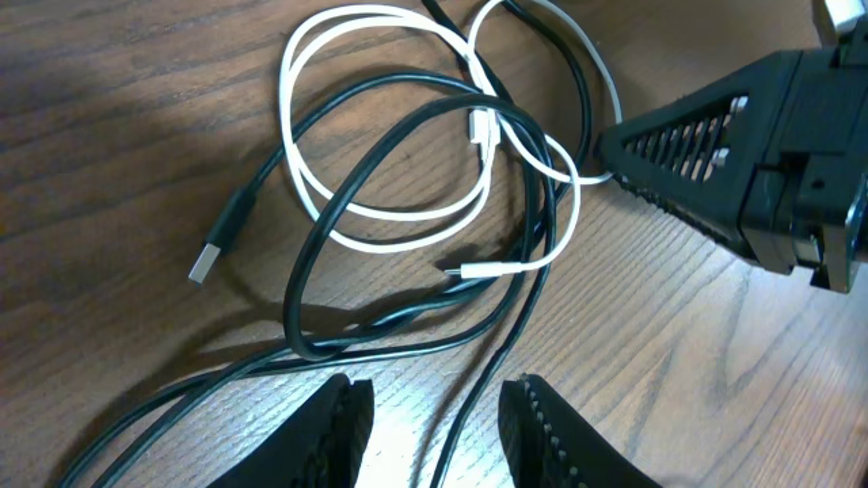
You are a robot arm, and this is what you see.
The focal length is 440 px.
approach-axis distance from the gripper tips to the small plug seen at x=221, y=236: 6.5 cm
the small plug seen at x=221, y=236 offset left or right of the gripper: 7.3 cm left
